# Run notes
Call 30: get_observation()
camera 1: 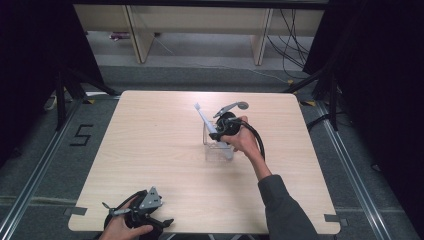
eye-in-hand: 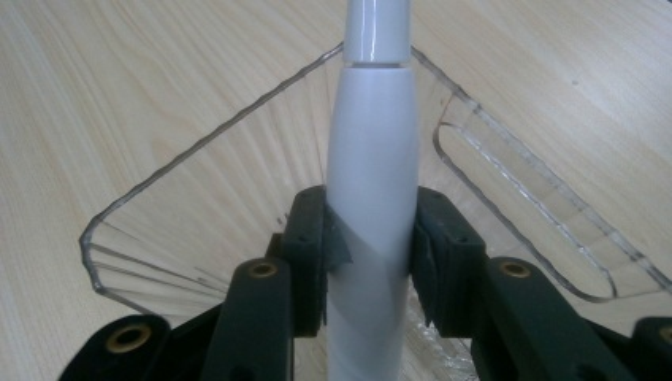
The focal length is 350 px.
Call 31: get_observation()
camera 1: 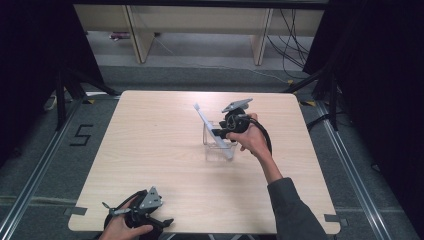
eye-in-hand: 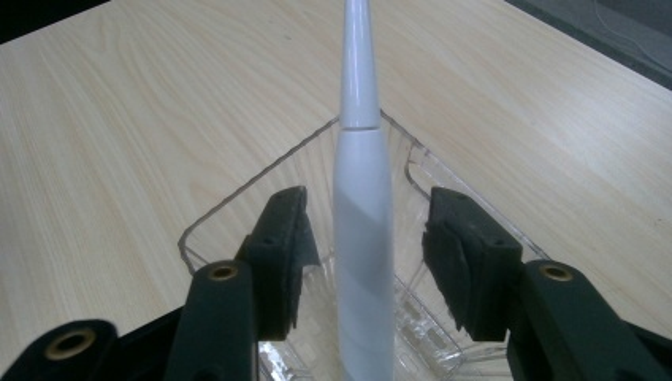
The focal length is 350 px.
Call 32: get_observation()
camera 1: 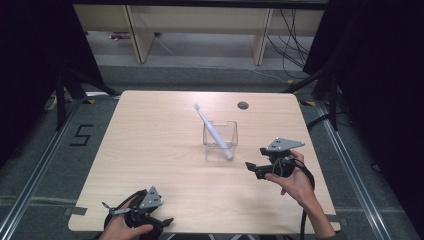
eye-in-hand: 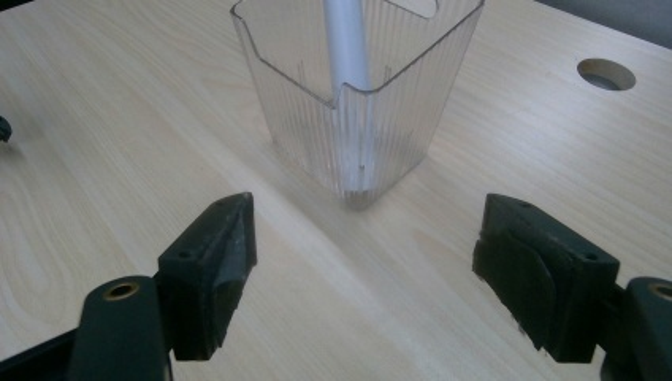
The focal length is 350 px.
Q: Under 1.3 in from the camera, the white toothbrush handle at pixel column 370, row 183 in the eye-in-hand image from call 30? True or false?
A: False.
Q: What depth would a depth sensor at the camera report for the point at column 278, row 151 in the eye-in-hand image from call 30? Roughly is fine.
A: Approximately 8 in.
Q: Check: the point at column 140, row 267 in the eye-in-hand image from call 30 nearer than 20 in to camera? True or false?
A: True.
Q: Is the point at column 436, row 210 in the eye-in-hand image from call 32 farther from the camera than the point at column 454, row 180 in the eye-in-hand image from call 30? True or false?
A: True.
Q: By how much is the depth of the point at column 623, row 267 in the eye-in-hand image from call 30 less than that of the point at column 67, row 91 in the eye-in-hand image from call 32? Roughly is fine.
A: 6 in.
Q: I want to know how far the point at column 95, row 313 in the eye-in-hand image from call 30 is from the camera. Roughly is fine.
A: Approximately 7 in.
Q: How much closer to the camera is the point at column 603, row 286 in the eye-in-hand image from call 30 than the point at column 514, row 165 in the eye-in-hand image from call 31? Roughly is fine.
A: 3 in.
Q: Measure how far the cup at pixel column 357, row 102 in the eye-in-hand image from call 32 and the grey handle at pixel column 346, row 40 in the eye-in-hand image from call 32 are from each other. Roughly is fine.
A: Approximately 3 in.
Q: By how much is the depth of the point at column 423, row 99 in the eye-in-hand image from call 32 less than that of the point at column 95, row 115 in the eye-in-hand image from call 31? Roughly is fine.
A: 4 in.
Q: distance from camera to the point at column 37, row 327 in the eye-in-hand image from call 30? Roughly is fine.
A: Approximately 7 in.
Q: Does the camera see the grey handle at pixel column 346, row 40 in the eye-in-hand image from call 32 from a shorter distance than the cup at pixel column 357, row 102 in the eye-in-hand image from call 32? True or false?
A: False.
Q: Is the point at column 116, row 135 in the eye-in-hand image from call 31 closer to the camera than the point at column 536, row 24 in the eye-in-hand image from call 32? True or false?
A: True.
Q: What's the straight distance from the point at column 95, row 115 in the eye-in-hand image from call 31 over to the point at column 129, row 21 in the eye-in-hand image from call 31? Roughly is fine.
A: Approximately 5 in.
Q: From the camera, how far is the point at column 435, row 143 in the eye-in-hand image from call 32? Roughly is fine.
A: Approximately 11 in.
